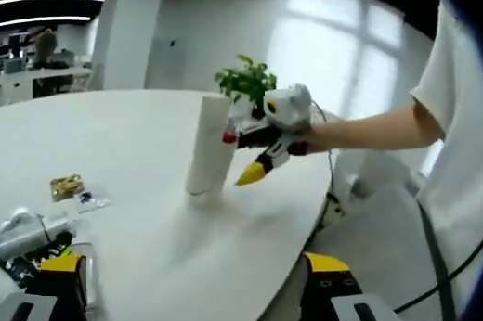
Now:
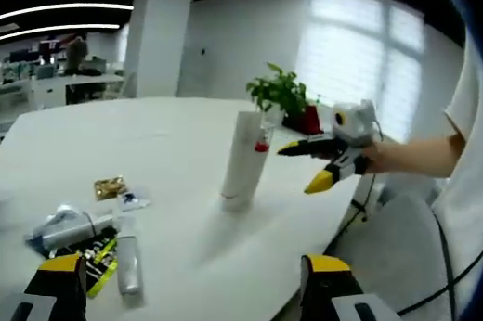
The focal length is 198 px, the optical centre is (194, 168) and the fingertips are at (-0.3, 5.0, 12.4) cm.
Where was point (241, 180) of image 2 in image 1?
[208, 174]
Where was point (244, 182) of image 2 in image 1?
[211, 176]
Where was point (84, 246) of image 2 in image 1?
[39, 254]
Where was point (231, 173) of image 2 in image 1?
[196, 167]
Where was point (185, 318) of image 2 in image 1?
out of view
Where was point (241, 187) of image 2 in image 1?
[208, 182]
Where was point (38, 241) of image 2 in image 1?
out of view
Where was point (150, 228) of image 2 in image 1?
[109, 231]
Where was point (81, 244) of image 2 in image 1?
[36, 252]
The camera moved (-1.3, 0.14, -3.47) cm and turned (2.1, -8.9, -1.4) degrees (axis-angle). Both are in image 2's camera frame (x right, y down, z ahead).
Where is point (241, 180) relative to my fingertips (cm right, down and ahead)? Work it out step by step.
Match in image 1: (208, 174)
Lens distortion: small
Without the rotation = (208, 174) rotated by (-2.1, 8.9, 1.4) degrees = (239, 182)
Shift in x = 239 − 241 = -2 px, too small to triangulate
Depth ≈ 34.3 cm
Right of the camera ≈ 8.4 cm
Down from the camera ≈ 2.1 cm
From the fingertips = (right, down, depth) − fingertips = (8.4, 2.1, 34.3) − (-0.3, 5.0, 12.4) = (8.7, -2.9, 21.9) cm
Between the fingers? no
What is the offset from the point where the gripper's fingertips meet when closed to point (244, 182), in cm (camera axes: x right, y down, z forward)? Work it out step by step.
Match in image 1: (211, 176)
Lens distortion: small
Without the rotation = (211, 176) rotated by (-2.1, 8.9, 1.4) degrees = (242, 184)
Shift in x = 242 − 244 = -2 px, too small to triangulate
Depth ≈ 35.2 cm
Right of the camera ≈ 9.2 cm
Down from the camera ≈ 2.5 cm
From the fingertips = (right, down, depth) − fingertips = (9.2, 2.5, 35.2) − (-0.3, 5.0, 12.4) = (9.5, -2.5, 22.8) cm
Between the fingers? no
